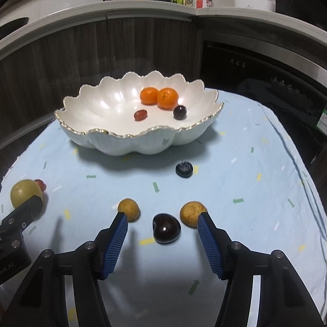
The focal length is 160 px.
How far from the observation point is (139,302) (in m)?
0.092

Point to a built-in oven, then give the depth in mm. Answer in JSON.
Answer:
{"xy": [273, 75], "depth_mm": 339}

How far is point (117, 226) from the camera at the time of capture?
92mm

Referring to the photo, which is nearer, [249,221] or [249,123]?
[249,221]

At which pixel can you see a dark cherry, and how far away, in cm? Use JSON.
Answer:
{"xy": [166, 228], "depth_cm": 12.8}

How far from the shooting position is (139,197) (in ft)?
0.574

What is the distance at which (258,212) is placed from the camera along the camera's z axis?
157 millimetres

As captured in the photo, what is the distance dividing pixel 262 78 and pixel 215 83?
235 millimetres

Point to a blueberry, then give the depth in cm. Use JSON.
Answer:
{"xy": [184, 169], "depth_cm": 19.3}

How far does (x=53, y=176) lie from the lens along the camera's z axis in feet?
0.625

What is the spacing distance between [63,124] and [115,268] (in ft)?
0.564

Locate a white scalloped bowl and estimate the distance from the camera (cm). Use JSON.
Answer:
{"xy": [120, 143], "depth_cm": 16.5}

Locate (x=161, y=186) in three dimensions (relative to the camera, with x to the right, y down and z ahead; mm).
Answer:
(-3, 28, 187)

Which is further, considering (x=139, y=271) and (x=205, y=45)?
(x=205, y=45)

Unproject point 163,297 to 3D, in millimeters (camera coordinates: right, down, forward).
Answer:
(1, 115, 96)

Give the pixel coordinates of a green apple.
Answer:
[24,193]

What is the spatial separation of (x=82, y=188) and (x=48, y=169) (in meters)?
0.087

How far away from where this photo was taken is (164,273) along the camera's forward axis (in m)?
0.115

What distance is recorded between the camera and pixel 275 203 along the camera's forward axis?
0.163m

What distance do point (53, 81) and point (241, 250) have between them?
64.6 centimetres

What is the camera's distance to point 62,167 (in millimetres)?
206

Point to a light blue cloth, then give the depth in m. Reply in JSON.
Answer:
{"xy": [248, 181], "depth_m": 0.191}

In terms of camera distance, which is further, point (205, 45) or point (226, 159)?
point (205, 45)
